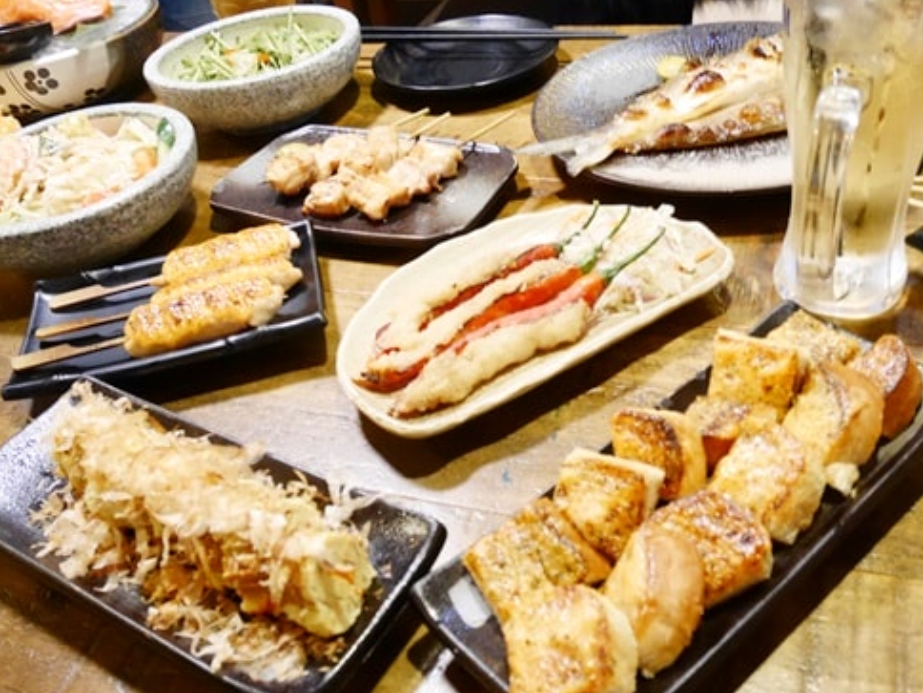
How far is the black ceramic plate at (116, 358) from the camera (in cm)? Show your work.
Opposite edges: (22, 346), (321, 275)
Actual span ≈ 18.5 cm
Span in the image = sqrt((321 - 22)^2 + (346 - 275)^2) = 307 px
Focal length ≈ 880 px
Distance = focal length * actual span / span in the image = 880 * 18.5 / 307 = 53.0 cm
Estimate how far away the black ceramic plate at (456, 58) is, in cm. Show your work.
Opposite edges: (372, 67), (557, 46)
Actual span ≈ 16.4 cm
Span in the image = sqrt((557 - 372)^2 + (67 - 46)^2) = 186 px
Distance = focal length * actual span / span in the image = 880 * 16.4 / 186 = 77.6 cm
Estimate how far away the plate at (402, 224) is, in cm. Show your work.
Opposite edges: (215, 184), (495, 215)
Actual span ≈ 19.8 cm
Span in the image = sqrt((495 - 215)^2 + (215 - 184)^2) = 282 px
Distance = focal length * actual span / span in the image = 880 * 19.8 / 282 = 61.8 cm
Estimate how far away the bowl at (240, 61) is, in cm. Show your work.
Opposite edges: (150, 89), (361, 41)
Actual span ≈ 18.6 cm
Span in the image = sqrt((361 - 150)^2 + (89 - 41)^2) = 216 px
Distance = focal length * actual span / span in the image = 880 * 18.6 / 216 = 75.8 cm
